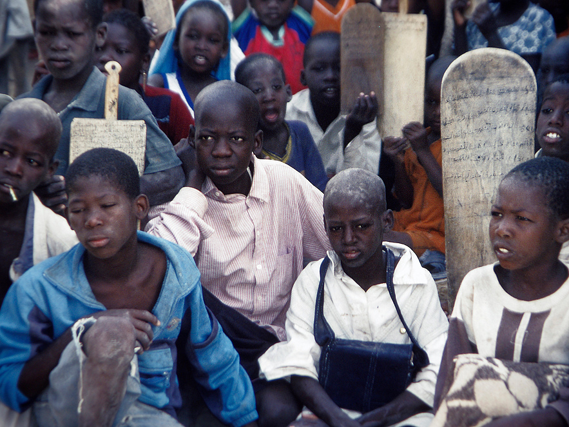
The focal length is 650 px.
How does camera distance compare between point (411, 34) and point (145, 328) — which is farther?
point (411, 34)

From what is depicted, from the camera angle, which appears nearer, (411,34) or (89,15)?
(89,15)

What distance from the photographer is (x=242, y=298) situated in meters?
2.91

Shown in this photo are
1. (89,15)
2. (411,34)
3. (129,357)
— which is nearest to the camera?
(129,357)

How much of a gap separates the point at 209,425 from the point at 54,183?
1.17m

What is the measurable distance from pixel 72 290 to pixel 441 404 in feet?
4.23

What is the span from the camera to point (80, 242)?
2.33 m

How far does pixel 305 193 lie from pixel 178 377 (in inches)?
39.4

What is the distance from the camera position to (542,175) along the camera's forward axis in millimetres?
2271

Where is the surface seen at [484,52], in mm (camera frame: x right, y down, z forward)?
(960, -773, 3144)

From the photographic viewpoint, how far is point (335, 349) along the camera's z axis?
253cm

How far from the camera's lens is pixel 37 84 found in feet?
10.4

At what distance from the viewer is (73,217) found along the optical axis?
2.27m

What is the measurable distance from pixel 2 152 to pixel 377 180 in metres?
1.46

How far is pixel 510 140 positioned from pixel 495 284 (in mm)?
1100

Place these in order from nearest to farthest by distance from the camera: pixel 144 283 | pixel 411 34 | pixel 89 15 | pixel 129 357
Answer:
1. pixel 129 357
2. pixel 144 283
3. pixel 89 15
4. pixel 411 34

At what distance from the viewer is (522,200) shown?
226 cm

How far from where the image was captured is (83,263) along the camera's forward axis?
7.75 feet

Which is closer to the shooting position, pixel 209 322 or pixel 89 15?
pixel 209 322

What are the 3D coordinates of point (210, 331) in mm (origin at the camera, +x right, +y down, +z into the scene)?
(-284, 453, 2498)

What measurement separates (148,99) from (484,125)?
1901mm

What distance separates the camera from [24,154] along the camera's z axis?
2434mm

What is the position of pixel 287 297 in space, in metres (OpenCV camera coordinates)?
(0.01, 0.39, 3.00)
